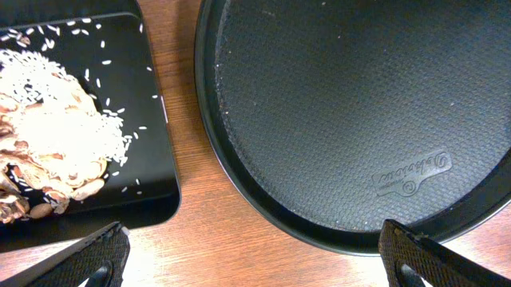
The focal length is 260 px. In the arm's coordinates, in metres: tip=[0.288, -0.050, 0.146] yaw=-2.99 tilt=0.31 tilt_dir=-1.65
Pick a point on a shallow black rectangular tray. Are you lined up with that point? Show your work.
Shallow black rectangular tray: pixel (132, 207)
Spot straight below the gripper: (242, 155)
Offset right in the picture ≈ -0.104 m
Offset up in the picture ≈ -0.049 m
Picture right, in the arm's axes = (cos(yaw), sin(yaw)) = (cos(-2.99), sin(-2.99)) = (-0.989, -0.151)
Picture up, in the arm's axes = (-sin(yaw), cos(yaw)) = (0.151, -0.989)
Move = offset right · picture right + offset up · picture up = -0.104 · (-0.989, -0.151) + (-0.049) · (0.151, -0.989) = (0.095, 0.064) m
Target = tip + move = (0.288, -0.050) + (0.095, 0.064) = (0.383, 0.014) m
Length of the move = √(0.095² + 0.064²) = 0.115 m
Lined up (within 0.02 m)? 0.115 ≥ 0.02, so no
